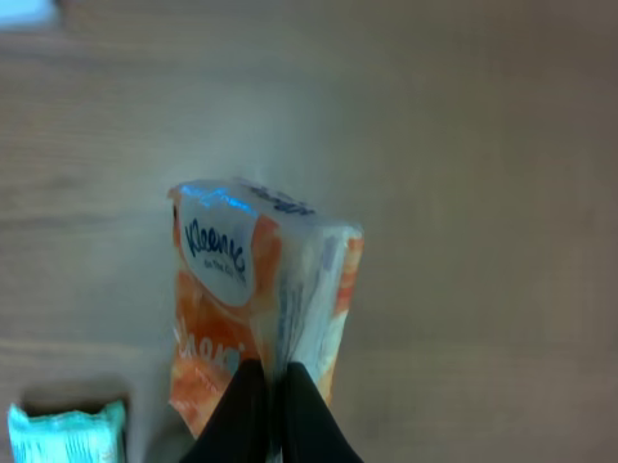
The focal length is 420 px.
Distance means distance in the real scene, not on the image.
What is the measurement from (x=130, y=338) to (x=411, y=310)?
0.724 ft

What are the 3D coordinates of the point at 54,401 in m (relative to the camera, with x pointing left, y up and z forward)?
(0.190, -0.128, 0.297)

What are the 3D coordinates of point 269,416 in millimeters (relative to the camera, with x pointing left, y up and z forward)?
(8, -35, 79)

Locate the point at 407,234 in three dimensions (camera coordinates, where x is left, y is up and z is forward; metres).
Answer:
(-0.078, -0.003, 0.340)

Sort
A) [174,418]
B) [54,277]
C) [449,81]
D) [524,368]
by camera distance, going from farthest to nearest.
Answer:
[524,368] > [449,81] > [174,418] > [54,277]

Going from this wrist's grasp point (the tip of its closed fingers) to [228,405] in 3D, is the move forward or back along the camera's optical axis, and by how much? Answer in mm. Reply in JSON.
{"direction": "back", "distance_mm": 25}

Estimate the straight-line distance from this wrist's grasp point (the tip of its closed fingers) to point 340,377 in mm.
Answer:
258

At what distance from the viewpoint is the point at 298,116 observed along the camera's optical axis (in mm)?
317

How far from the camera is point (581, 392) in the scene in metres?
0.378

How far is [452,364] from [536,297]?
0.091m

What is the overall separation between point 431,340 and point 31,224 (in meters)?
0.321

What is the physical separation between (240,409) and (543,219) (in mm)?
360

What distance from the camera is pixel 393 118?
33.1cm

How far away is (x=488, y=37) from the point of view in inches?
13.43

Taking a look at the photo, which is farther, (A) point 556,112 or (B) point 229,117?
(A) point 556,112

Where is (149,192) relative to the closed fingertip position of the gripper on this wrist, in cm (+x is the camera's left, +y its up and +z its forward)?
(11.0, 6.4, 20.6)

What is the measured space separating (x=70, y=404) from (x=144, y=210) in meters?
0.157

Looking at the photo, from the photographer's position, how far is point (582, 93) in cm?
36.0

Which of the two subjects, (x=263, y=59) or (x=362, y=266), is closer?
(x=263, y=59)

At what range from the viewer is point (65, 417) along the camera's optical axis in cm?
28.1

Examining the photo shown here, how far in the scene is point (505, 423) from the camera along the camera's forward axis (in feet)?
1.205

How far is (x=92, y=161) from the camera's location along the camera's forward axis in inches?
11.46

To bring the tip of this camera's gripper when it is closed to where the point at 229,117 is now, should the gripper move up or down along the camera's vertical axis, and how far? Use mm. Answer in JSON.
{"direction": "up", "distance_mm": 120}

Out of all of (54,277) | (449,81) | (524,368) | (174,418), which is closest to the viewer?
(54,277)

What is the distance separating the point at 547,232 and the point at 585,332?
9.6 centimetres

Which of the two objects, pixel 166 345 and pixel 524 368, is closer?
pixel 166 345

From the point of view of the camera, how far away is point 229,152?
310 mm
